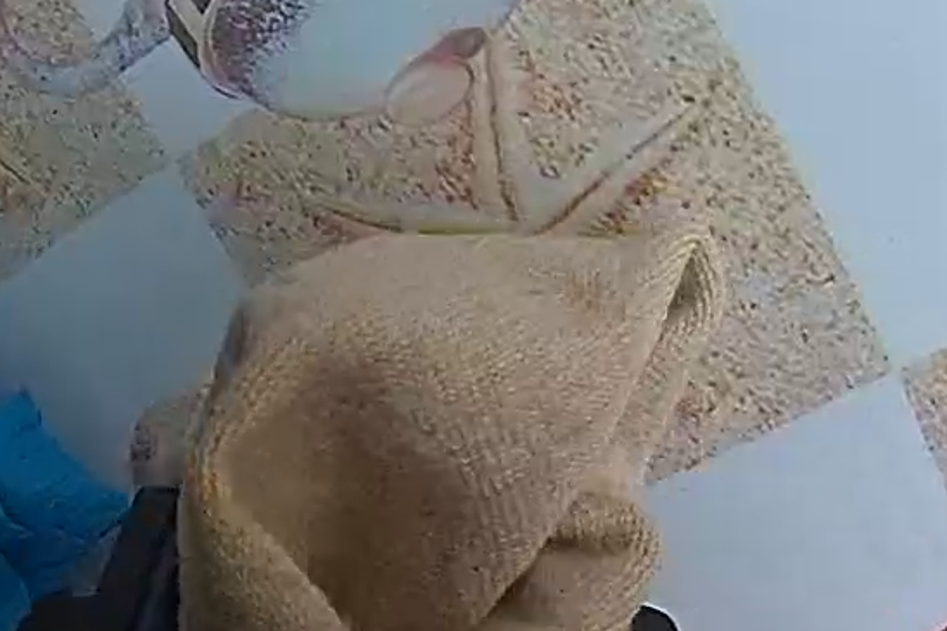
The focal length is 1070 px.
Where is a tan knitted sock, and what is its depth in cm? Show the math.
Position in the image: (417, 531)
Endpoints: (183, 482), (639, 596)
Size in the image = sqrt((639 - 183)^2 + (596 - 482)^2) = 470 px
Actual size: about 4.3 cm
Distance = focal length * actual size / size in the image = 1070 * 4.3 / 470 = 9.8 cm
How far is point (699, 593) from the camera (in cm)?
12.4
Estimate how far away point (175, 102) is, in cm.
13.2
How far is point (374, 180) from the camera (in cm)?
12.6
